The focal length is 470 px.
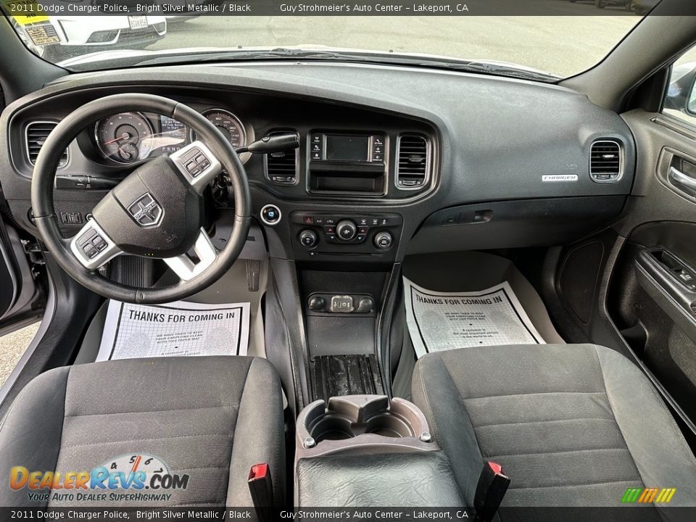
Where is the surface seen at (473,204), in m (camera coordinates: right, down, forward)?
(0.43, -0.19, 1.61)

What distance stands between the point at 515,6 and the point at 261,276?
1.50m

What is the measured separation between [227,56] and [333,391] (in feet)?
4.00

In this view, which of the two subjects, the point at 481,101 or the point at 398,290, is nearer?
the point at 481,101

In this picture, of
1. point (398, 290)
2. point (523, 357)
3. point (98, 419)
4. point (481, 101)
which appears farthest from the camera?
point (398, 290)

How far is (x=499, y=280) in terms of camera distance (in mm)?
2311

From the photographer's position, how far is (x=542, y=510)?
1.01m

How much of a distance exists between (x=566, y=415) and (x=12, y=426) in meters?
1.33

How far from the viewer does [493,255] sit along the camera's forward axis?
232 centimetres

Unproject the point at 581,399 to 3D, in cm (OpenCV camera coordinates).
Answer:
(63, 37, 126)

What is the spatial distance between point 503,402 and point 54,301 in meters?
1.62

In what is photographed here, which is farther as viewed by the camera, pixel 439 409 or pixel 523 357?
pixel 523 357

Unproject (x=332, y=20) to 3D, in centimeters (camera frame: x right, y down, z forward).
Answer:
(-6, -94, 185)

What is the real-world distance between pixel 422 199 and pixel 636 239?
33.6 inches

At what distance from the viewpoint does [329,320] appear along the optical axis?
1.73 metres

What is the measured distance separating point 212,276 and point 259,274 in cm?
98

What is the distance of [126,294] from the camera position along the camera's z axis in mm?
1120

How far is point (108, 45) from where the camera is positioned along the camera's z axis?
1.62m

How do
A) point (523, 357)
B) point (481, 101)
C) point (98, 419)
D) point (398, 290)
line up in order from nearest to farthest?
1. point (98, 419)
2. point (523, 357)
3. point (481, 101)
4. point (398, 290)

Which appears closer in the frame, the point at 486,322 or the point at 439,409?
the point at 439,409

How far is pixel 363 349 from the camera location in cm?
168

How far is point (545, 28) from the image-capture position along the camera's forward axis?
79.0 inches

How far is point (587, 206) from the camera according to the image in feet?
5.57
